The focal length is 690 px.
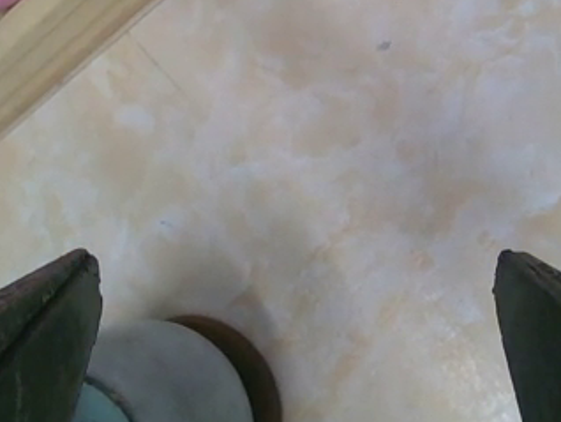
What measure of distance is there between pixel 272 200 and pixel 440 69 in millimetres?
98

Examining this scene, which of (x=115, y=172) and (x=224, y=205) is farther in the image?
(x=115, y=172)

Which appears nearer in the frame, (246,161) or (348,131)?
(348,131)

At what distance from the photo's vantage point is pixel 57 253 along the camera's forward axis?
14.93 inches

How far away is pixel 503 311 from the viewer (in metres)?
0.147

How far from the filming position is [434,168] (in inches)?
11.76

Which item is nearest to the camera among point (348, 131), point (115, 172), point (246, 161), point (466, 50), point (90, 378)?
point (90, 378)

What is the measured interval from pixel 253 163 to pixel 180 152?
1.59 inches

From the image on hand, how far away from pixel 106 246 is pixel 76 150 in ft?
0.177

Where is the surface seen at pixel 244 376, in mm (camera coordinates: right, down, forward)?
(-16, 77, 327)

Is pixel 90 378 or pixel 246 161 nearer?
pixel 90 378

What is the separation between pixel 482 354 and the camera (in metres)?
0.292

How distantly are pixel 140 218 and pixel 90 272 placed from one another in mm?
213

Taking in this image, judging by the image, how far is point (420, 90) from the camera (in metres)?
0.300

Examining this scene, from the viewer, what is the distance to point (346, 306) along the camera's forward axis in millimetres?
316

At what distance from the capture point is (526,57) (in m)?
0.282

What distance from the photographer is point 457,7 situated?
0.293 meters

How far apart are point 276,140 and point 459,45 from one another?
95mm

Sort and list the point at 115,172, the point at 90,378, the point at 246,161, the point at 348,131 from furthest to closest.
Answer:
the point at 115,172, the point at 246,161, the point at 348,131, the point at 90,378

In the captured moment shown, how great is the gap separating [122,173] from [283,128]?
9.2 centimetres

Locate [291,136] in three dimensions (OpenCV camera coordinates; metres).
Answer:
(0.006, -0.035, 0.325)

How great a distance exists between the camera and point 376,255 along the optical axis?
1.016ft

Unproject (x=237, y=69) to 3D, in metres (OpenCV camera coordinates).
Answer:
(-0.021, -0.069, 0.335)
